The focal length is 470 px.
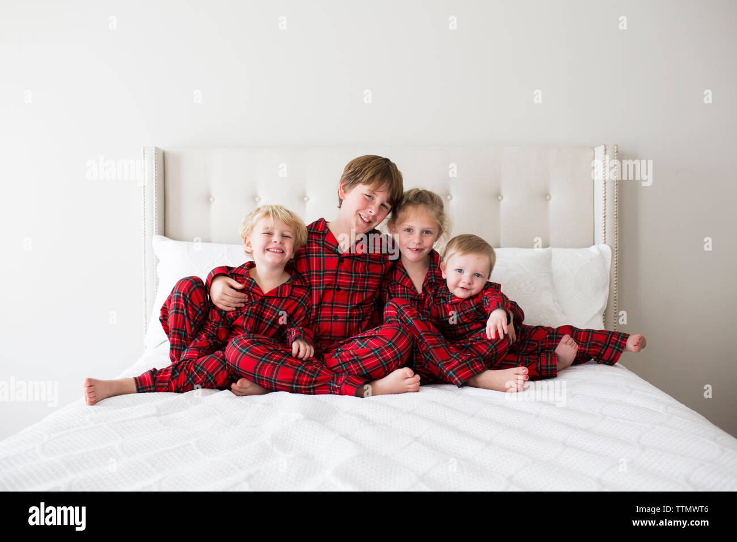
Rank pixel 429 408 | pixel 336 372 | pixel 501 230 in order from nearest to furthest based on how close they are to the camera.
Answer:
pixel 429 408
pixel 336 372
pixel 501 230

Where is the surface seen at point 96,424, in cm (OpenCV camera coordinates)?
(-56, 32, 97)

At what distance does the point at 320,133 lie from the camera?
207cm

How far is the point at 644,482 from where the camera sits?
740mm

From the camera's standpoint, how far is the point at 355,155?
6.59 ft

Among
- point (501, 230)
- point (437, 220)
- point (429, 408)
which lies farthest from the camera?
point (501, 230)

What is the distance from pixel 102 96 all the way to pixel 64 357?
1.17 meters

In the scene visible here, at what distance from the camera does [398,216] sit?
1.57 metres

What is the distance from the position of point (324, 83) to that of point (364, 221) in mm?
861

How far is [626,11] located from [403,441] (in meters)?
2.11

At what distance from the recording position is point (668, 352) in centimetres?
209

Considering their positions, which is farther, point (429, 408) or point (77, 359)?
point (77, 359)

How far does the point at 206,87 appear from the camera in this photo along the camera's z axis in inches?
81.7

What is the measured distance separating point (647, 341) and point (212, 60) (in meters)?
2.27

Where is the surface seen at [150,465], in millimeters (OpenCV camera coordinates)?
(-370, 330, 805)

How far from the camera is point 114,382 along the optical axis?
3.84ft

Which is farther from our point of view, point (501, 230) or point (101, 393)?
point (501, 230)

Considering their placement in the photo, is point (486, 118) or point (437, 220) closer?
point (437, 220)

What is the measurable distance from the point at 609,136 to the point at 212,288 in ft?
5.79

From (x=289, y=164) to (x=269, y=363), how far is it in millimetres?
1032

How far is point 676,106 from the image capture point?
2.06m

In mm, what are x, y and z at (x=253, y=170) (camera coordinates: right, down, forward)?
(-486, -423, 2008)

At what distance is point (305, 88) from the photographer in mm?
2066
